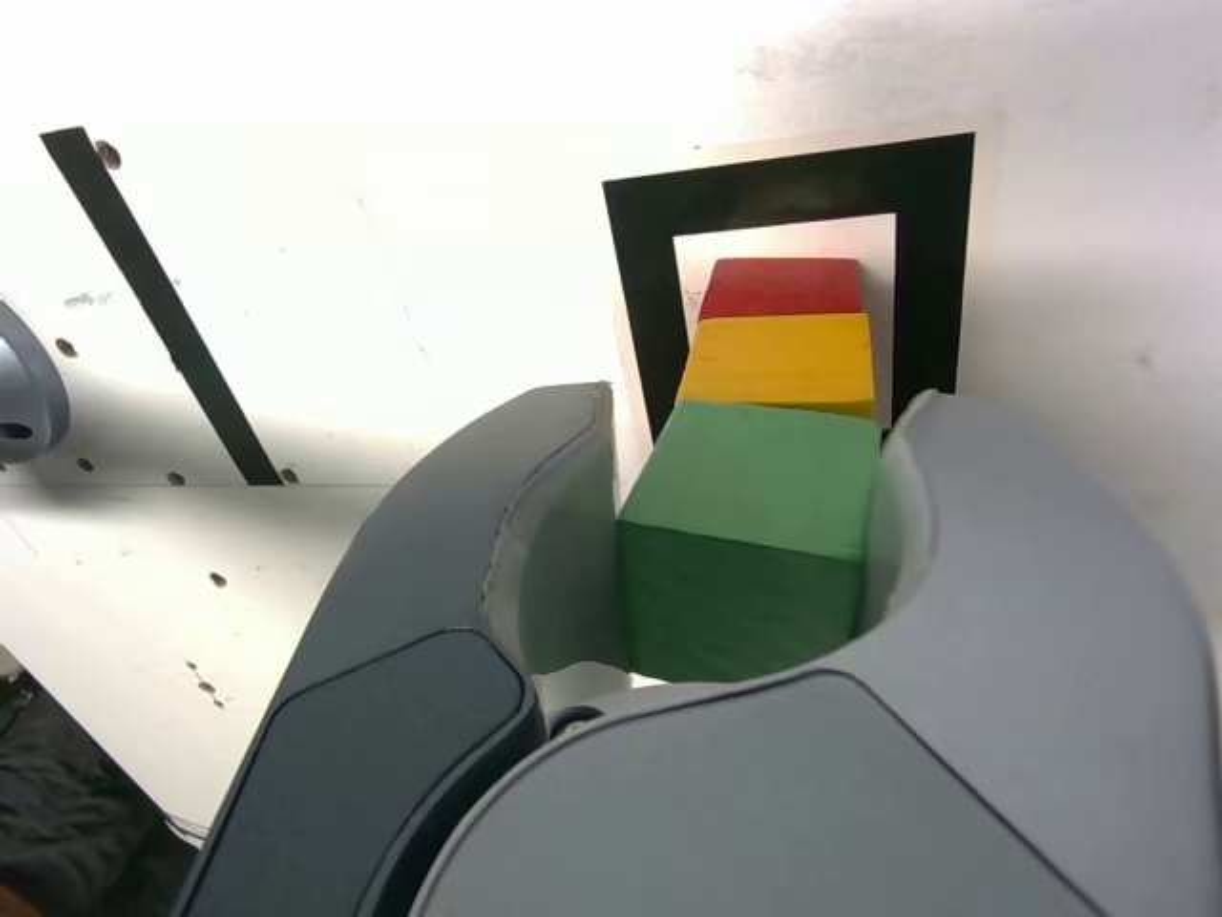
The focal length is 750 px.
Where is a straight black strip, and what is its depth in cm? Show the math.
Position in the image: (163, 308)
Endpoints: (60, 131), (265, 484)
Apparent span = sqrt((265 - 60)^2 + (484 - 131)^2) = 408 px
True span: about 14.9 cm
Distance = focal length * true span / apparent span = 750 * 14.9 / 408 = 27.4 cm
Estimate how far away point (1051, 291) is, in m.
0.20
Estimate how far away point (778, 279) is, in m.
0.20
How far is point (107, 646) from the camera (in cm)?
45.7
